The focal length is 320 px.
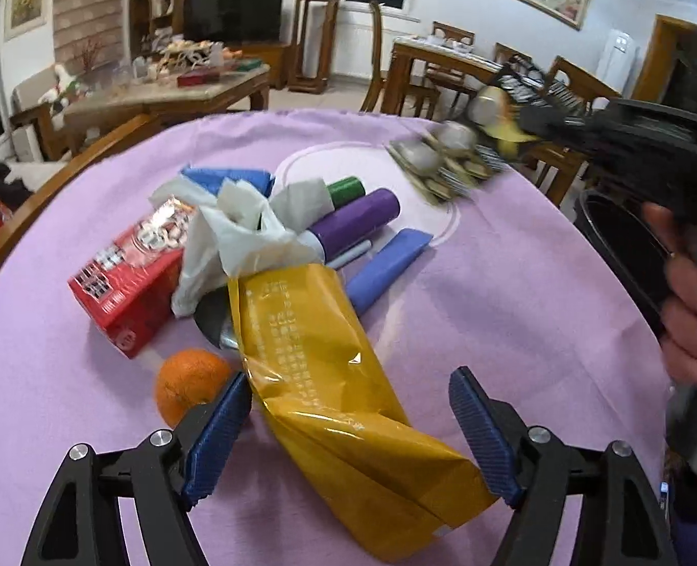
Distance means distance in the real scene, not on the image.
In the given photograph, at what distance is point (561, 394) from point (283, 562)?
0.177m

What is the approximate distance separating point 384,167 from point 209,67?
1.817 m

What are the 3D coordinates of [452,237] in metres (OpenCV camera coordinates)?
(0.082, -0.037, 0.239)

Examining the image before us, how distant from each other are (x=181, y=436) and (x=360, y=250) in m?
0.144

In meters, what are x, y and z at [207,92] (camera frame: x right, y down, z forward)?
(-0.693, -0.946, 1.238)

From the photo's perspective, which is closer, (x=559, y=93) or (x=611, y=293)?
(x=559, y=93)

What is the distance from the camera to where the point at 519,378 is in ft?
0.528

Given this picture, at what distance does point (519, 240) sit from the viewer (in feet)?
0.797

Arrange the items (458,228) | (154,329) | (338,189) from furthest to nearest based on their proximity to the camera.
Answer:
(458,228) → (338,189) → (154,329)

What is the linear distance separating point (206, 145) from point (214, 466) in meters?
0.305

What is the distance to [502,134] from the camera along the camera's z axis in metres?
0.136

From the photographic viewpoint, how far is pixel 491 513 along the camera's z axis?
0.328 ft

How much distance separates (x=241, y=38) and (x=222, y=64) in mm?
1603

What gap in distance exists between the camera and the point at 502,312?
0.638ft

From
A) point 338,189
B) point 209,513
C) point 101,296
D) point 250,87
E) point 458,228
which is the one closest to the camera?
point 209,513

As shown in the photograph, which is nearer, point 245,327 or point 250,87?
point 245,327

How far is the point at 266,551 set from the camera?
8.2 centimetres

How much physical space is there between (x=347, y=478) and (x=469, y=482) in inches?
1.57

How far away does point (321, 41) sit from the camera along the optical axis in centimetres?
239.0

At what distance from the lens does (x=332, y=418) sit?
90 millimetres

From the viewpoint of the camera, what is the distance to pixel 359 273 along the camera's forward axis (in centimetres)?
17.6

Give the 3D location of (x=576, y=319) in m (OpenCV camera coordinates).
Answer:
(0.174, 0.026, 0.194)

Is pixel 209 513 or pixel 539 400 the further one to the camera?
pixel 539 400
